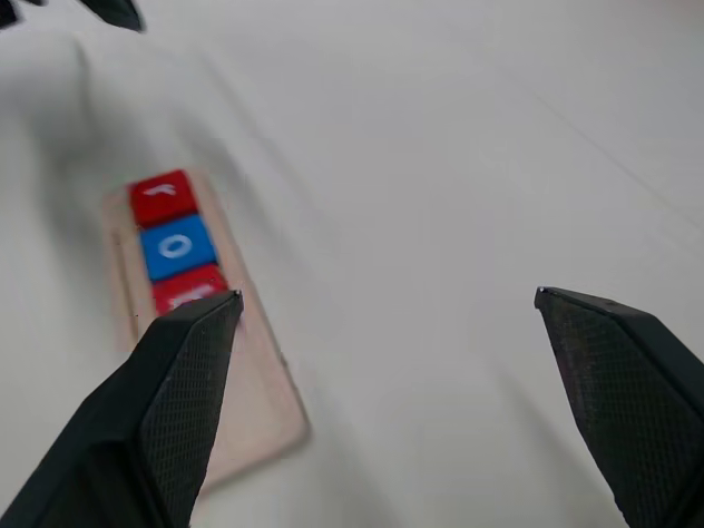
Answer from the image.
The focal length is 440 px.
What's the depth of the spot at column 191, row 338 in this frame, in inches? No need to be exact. 3 inches
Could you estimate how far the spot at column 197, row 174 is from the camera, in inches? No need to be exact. 10 inches
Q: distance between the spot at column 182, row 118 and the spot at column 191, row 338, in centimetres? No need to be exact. 25 centimetres
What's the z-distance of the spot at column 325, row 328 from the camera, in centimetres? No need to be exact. 20 centimetres
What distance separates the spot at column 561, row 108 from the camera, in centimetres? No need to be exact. 29 centimetres
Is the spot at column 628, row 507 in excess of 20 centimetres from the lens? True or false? false
